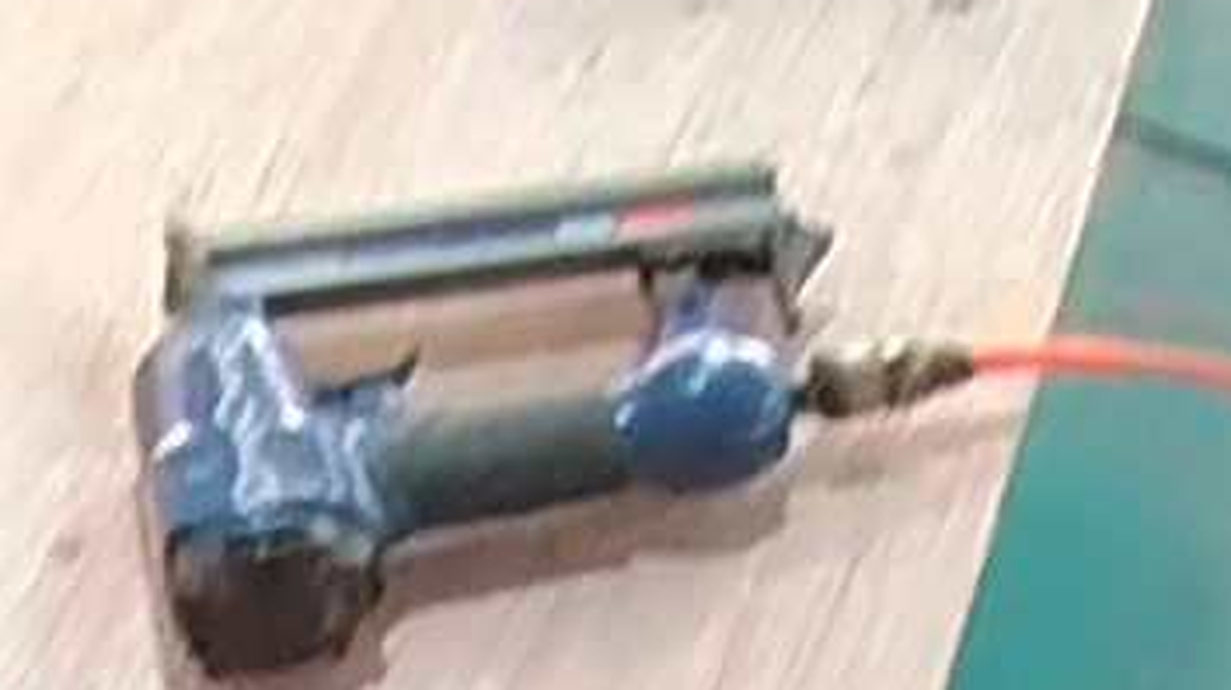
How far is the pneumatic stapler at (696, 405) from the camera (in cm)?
79.0
